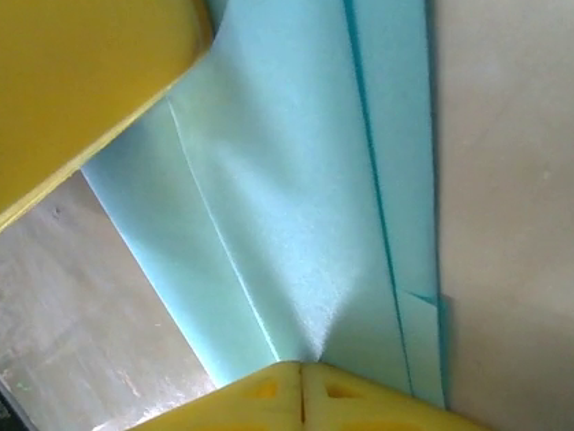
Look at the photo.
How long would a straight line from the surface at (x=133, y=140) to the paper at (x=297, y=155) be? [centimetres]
About 4.7 cm apart.

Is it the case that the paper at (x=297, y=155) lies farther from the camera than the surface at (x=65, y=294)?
No

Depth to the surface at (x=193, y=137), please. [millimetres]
88 mm, roughly.

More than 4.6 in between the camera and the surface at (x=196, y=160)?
No

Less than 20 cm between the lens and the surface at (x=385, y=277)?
Yes

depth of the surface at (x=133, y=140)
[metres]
Estimated at 0.107 m.

